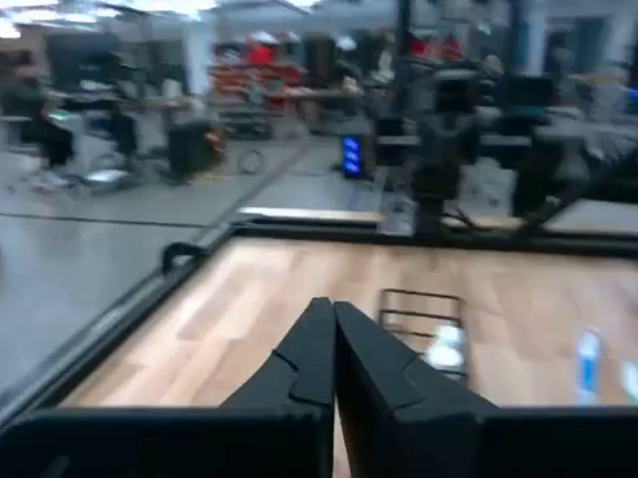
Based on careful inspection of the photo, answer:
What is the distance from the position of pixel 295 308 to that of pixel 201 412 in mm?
584

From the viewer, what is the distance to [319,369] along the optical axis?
0.069m

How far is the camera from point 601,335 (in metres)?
0.538

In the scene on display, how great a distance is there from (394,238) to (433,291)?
0.188 metres

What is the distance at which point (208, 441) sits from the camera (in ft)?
0.114

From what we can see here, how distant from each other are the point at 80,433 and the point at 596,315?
2.195 ft

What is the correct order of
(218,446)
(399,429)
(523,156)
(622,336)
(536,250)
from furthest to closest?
(523,156), (536,250), (622,336), (399,429), (218,446)

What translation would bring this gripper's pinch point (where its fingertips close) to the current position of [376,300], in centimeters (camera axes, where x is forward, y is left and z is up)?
(51.6, -7.9, -6.9)

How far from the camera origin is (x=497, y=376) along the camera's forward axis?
472 mm

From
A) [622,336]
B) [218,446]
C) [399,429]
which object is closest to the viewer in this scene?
[218,446]

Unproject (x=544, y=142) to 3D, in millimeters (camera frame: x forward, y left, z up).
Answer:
(1046, -530, 228)

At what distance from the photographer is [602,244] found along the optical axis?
745 mm

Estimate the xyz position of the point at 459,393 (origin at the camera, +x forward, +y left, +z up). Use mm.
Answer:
(63, -20, -22)

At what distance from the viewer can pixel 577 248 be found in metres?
0.747

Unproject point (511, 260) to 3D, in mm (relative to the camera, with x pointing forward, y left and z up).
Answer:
(734, -318, -37)

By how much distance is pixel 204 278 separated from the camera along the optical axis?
2.325 feet

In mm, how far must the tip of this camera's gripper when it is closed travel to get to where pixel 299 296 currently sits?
539

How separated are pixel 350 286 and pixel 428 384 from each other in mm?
604

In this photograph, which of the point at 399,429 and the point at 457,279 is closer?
the point at 399,429

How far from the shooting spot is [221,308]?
24.31 inches

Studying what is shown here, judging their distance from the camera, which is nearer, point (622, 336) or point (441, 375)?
point (441, 375)

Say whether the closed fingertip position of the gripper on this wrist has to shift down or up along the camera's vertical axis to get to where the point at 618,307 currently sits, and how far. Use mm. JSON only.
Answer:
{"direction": "down", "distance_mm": 71}

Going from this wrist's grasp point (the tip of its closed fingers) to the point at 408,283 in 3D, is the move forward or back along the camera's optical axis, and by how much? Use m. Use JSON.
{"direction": "forward", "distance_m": 0.560}

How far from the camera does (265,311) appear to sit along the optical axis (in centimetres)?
60.7

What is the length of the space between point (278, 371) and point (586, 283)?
2.343 ft

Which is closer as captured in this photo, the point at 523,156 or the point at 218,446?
the point at 218,446

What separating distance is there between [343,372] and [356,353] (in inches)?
0.46
